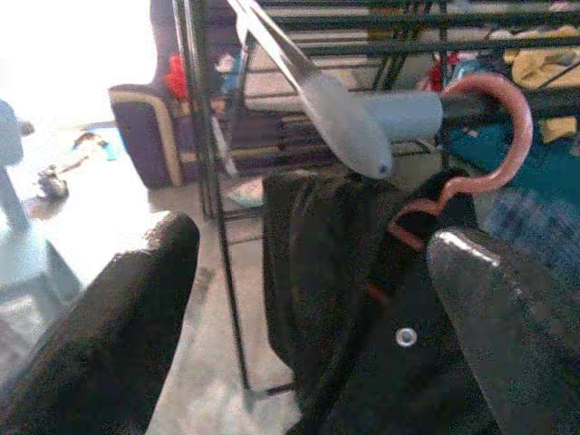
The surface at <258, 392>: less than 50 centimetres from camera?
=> nope
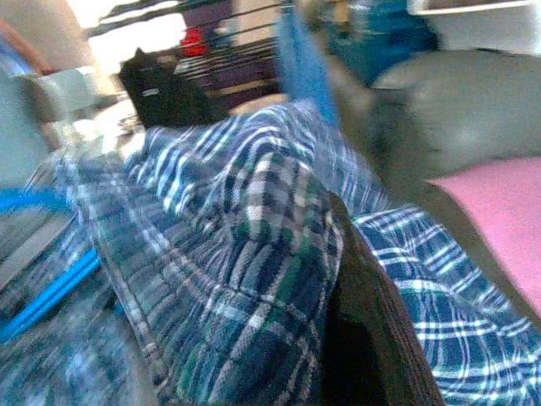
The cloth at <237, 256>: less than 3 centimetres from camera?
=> nope
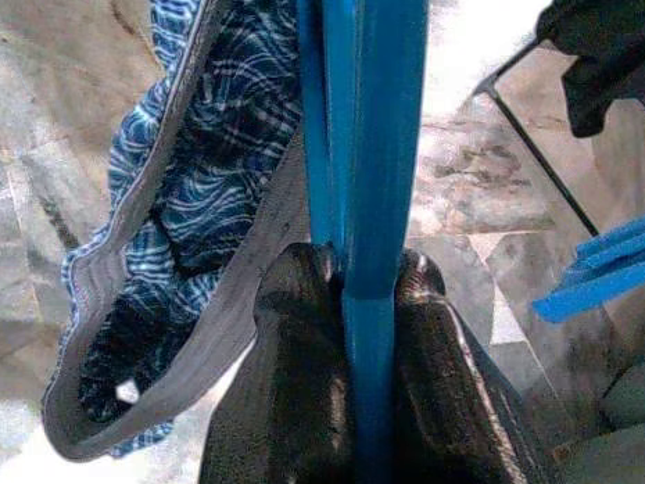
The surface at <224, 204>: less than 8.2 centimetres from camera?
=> nope
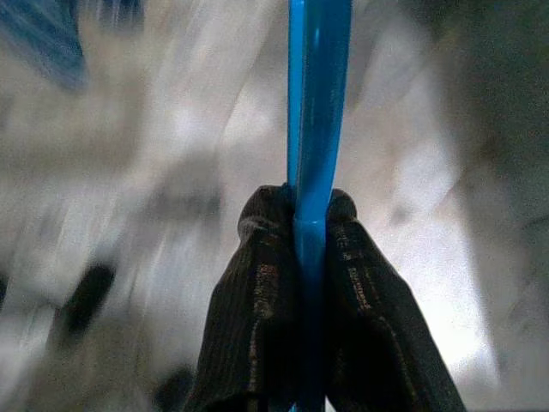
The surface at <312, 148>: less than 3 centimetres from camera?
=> nope
